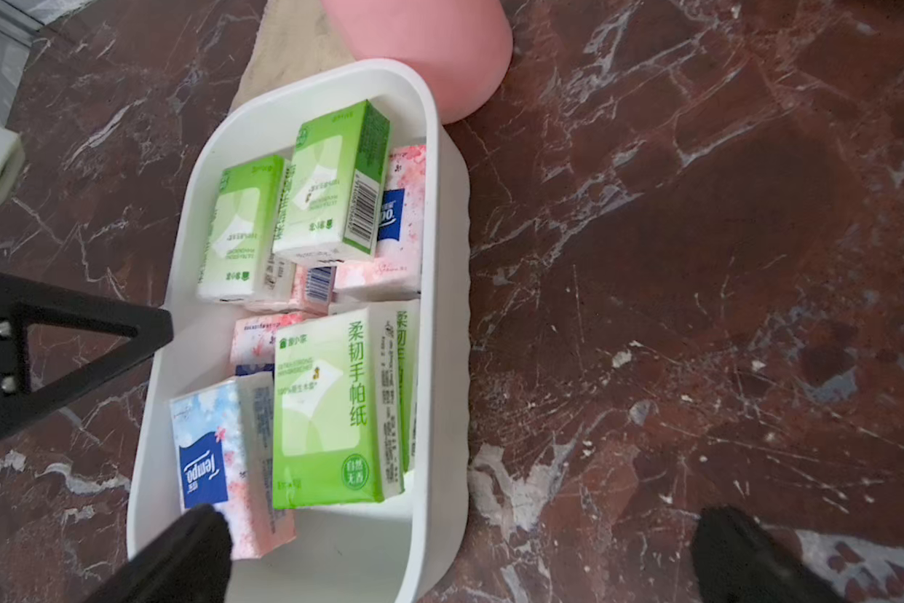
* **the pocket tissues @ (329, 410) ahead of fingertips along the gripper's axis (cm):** 9.2
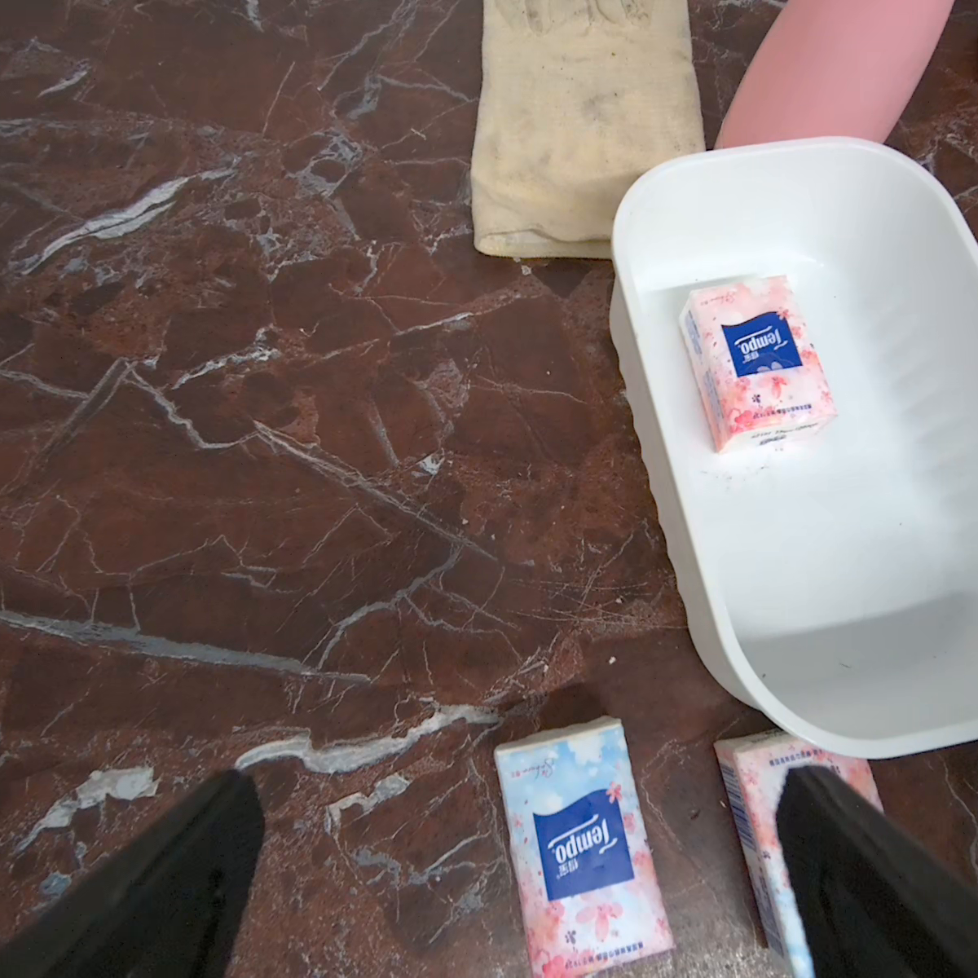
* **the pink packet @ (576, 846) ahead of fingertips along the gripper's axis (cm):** 6.2
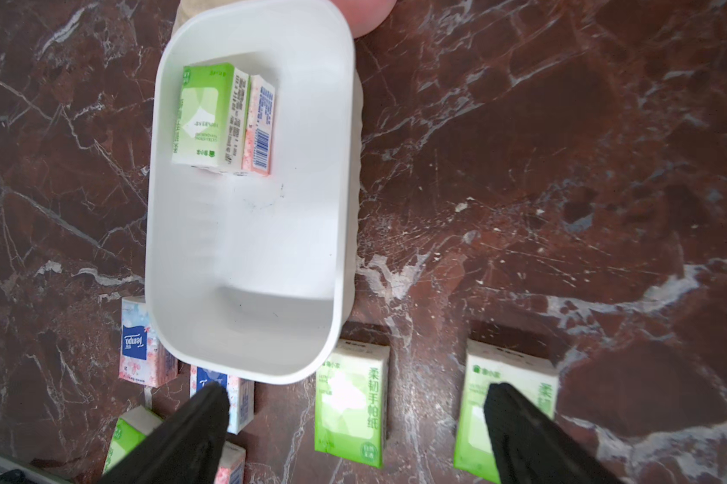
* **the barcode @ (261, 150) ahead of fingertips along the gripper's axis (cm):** 18.7
